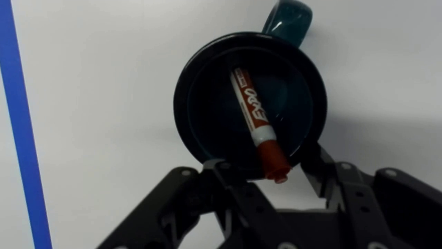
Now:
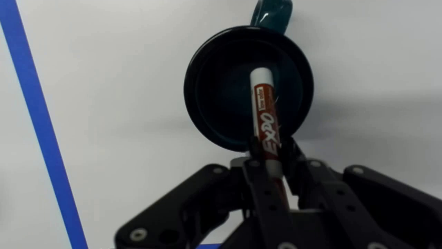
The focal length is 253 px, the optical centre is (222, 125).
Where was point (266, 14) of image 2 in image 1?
[279, 22]
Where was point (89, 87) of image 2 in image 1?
[77, 80]
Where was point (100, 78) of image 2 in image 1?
[90, 71]
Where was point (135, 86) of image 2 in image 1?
[127, 85]
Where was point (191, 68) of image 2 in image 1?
[185, 74]
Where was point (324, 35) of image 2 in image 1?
[343, 53]
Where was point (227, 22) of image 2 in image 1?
[236, 27]
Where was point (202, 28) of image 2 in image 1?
[208, 30]
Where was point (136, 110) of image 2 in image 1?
[125, 112]
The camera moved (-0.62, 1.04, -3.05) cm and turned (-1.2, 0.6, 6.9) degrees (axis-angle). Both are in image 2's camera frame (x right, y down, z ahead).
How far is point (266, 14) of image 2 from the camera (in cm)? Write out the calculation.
Same point in image 1: (279, 22)
Lens distortion: small
Corrected for the turn = (279, 22) rotated by (1.2, -0.6, -6.9) degrees = (264, 10)
Shift in y = 10 - 14 = -4 px, too small to triangulate
Estimated depth: about 19.6 cm
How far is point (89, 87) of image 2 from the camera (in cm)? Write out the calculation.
Same point in image 1: (77, 80)
Lens distortion: small
Corrected for the turn = (77, 80) rotated by (1.2, -0.6, -6.9) degrees = (68, 92)
Shift in x = 68 - 89 = -21 px
Pixels from centre = 68 - 222 = -154 px
Depth = (focal length * move right - pixels from centre * move ahead) / shift = (253 * (-0.62) - (-154) * (-3.05)) / (-21) = (-156.86 - 469.7) / (-21) = -626.56 / (-21) = 29.8 cm
